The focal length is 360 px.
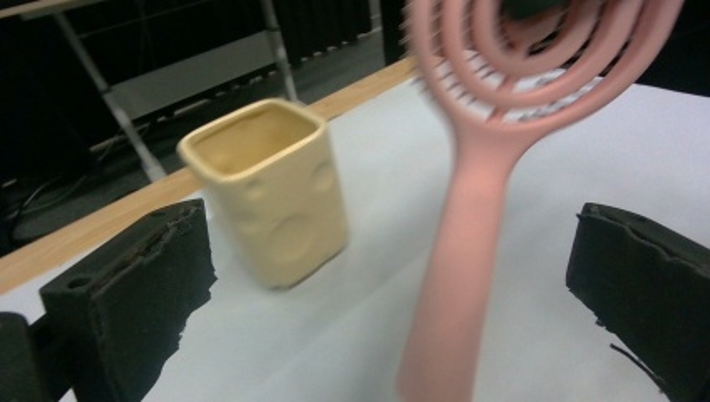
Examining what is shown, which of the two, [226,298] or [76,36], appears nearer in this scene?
[226,298]

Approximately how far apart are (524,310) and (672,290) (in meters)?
0.189

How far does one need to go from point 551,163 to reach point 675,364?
31.5 centimetres

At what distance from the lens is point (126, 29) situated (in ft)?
4.384

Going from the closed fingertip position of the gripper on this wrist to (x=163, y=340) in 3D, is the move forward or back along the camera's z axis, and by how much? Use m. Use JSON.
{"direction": "back", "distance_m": 0.043}

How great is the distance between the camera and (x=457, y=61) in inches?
4.03

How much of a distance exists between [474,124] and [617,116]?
0.376m

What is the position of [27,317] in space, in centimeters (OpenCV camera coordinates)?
(-26.6, 9.4, 29.3)

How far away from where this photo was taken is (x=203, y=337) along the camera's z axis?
25.6 centimetres

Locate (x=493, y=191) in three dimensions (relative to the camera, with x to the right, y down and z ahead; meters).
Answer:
(0.044, -0.003, 0.115)

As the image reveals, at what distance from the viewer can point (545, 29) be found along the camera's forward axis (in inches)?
3.89

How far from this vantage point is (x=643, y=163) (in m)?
0.329

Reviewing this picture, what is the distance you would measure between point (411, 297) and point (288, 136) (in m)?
0.149

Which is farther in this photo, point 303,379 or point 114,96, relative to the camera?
point 114,96

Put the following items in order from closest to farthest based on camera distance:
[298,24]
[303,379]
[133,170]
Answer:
[303,379] < [133,170] < [298,24]

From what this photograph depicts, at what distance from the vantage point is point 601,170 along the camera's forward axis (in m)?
0.329

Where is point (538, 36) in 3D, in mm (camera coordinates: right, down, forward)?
(51, -46, 100)

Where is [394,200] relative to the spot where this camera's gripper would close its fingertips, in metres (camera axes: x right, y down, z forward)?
(0.027, -0.009, 0.223)

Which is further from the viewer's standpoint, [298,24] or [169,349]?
[298,24]

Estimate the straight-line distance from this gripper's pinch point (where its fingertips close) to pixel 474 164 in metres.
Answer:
0.034

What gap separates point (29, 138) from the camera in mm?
1323

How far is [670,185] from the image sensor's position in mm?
304

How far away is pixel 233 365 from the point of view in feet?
0.779

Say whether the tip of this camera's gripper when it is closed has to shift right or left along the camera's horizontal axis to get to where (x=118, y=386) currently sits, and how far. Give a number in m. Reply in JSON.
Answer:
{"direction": "left", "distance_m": 0.048}

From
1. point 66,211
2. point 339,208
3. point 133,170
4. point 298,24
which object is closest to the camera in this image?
point 339,208

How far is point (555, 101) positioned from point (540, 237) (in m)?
0.203

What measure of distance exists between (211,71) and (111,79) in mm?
382
